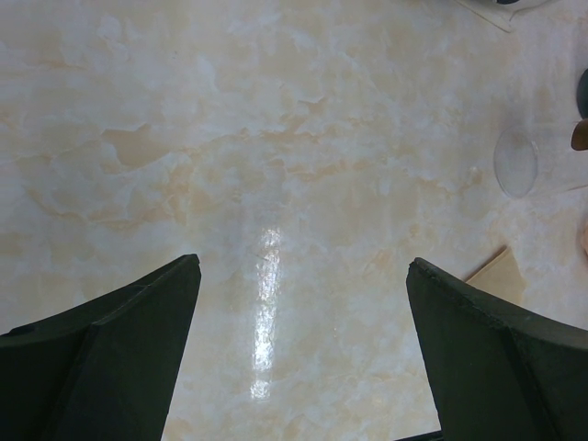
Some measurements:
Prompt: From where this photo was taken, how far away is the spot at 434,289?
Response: It's roughly 4.6 inches from the lens.

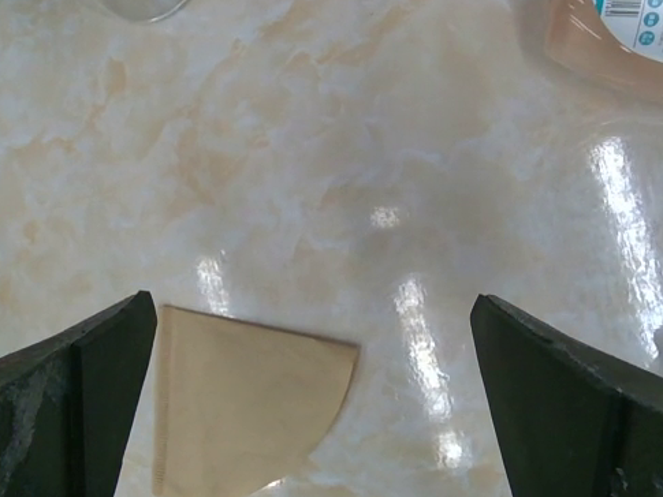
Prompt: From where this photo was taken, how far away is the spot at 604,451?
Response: It's roughly 3.3 inches from the lens.

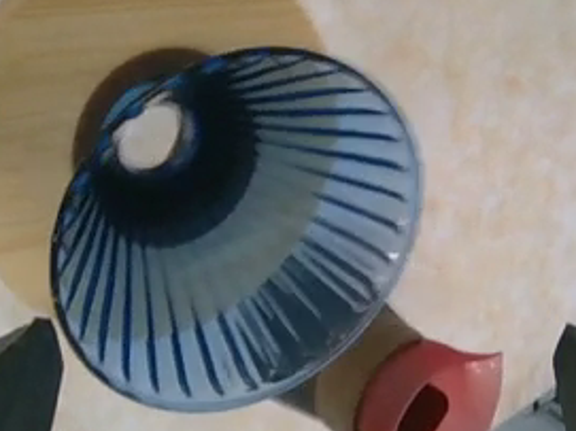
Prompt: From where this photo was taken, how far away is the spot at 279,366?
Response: It's roughly 8.9 inches from the lens.

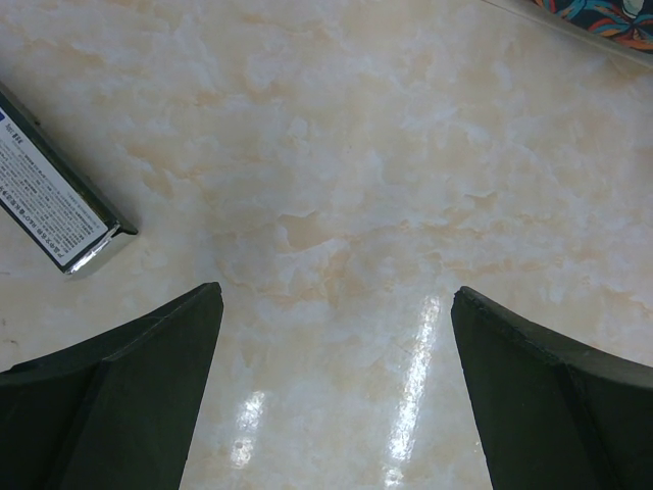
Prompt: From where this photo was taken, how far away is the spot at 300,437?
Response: It's roughly 11.7 inches from the lens.

